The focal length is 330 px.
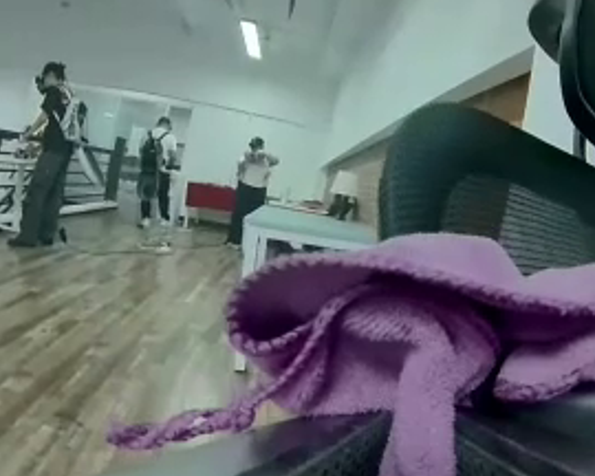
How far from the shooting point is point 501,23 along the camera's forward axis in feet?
2.711

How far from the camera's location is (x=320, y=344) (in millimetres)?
99

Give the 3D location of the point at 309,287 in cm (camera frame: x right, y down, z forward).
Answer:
(0.3, 1.5, 10.4)

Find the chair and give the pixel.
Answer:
(525, 203)

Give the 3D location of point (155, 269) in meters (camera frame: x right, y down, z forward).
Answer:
(-1.310, 0.281, 3.109)

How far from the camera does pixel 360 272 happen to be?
0.098 metres

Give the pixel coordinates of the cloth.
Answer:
(448, 325)

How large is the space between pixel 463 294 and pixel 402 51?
228.0 cm

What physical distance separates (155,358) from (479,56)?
2.000 meters

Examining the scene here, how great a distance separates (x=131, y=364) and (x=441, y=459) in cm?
186.3

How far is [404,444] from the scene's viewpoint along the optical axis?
0.077m

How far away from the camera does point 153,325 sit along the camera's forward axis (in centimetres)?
206.7

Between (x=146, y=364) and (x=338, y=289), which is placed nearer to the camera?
(x=338, y=289)

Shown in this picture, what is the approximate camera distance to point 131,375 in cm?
153.1

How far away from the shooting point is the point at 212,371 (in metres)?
1.661

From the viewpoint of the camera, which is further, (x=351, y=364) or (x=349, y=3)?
(x=349, y=3)

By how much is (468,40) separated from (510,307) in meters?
1.363

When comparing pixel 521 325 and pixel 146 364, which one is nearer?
pixel 521 325

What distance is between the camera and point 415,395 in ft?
0.270
